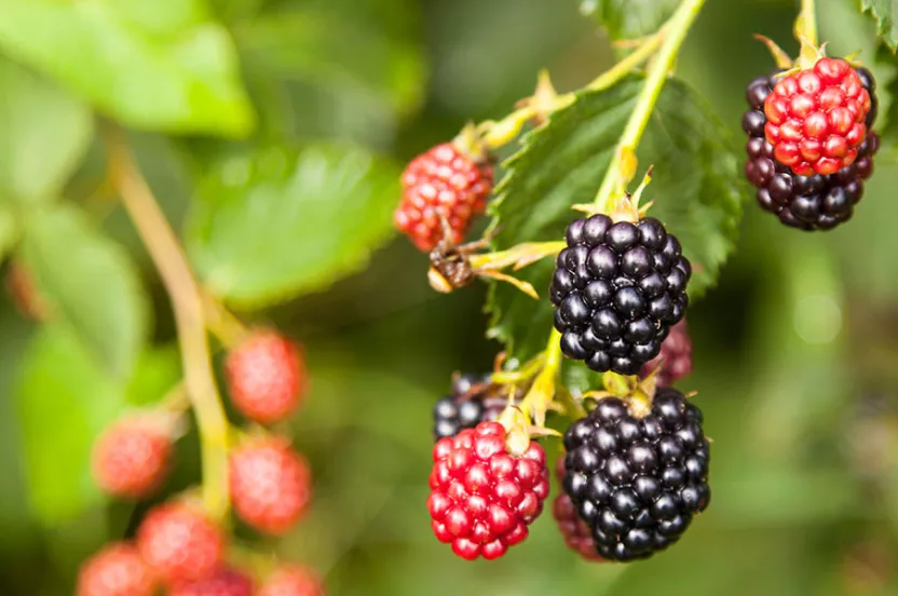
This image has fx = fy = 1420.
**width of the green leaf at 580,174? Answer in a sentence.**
The width of the green leaf at 580,174 is 37 mm.

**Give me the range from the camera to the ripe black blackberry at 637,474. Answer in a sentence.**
The depth at the ripe black blackberry at 637,474 is 165 mm.

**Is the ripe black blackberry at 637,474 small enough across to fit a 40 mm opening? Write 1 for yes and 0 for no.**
1

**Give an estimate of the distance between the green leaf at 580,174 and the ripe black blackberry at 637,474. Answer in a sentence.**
As the crow flies, the green leaf at 580,174 to the ripe black blackberry at 637,474 is 39 mm.

